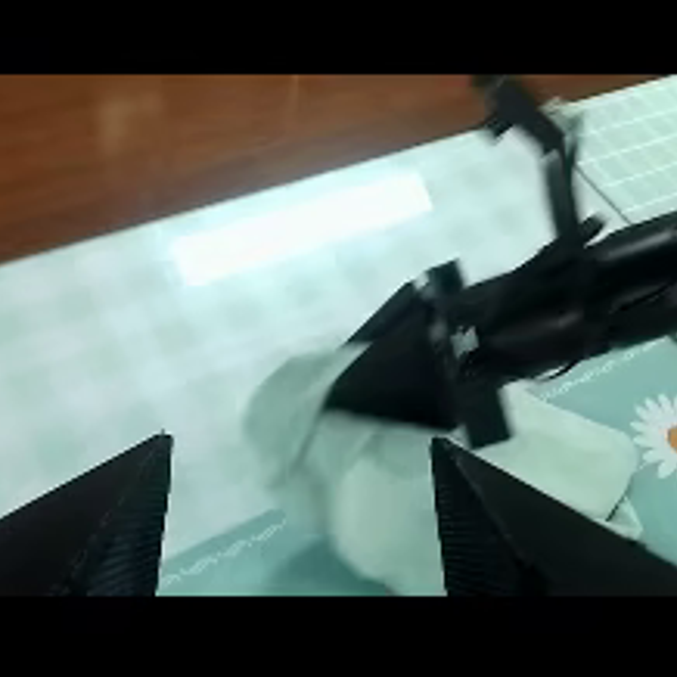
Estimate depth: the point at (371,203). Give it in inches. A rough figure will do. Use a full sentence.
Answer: The camera sees the point at (371,203) at a depth of 37 inches.
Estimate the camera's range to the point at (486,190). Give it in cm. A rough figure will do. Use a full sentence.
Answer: The estimated depth of the point at (486,190) from the camera is 100 centimetres.
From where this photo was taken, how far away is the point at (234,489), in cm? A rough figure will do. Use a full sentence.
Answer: The z-distance from the camera to the point at (234,489) is 70 centimetres.
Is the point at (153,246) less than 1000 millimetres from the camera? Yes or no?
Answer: Yes.
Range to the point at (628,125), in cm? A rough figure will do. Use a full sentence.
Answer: The point at (628,125) lies at roughly 115 centimetres from the camera.
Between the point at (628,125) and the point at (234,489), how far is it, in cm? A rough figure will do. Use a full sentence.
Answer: As the crow flies, the point at (234,489) to the point at (628,125) is 84 centimetres.
